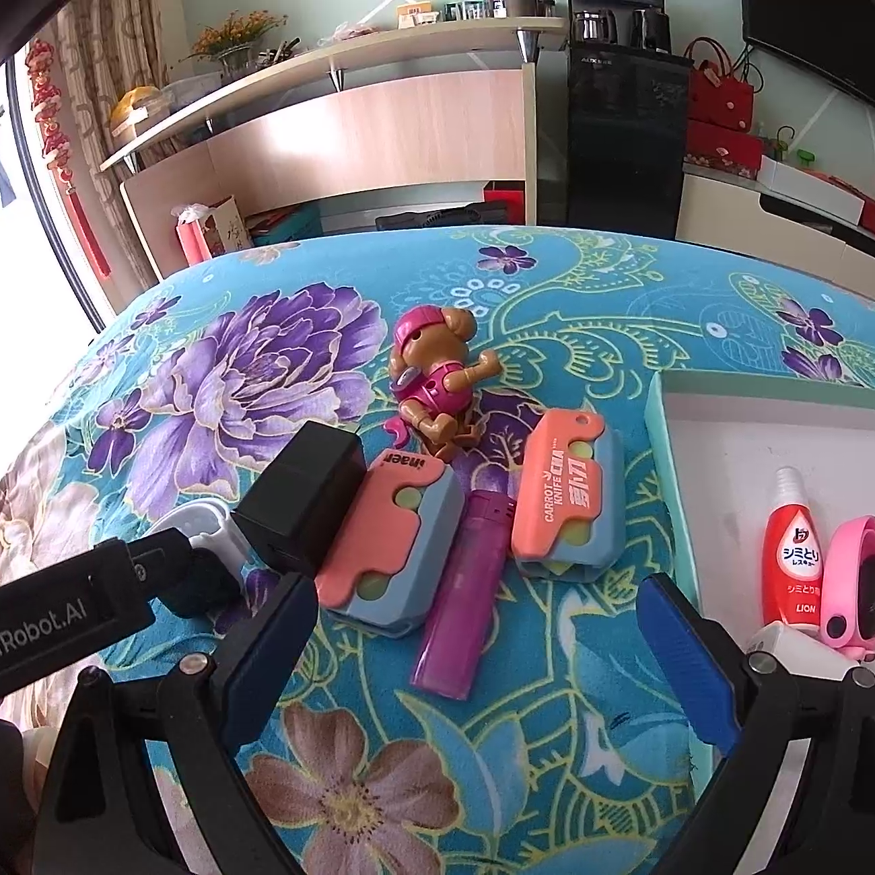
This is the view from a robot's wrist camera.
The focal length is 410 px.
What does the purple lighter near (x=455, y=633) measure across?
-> 2cm
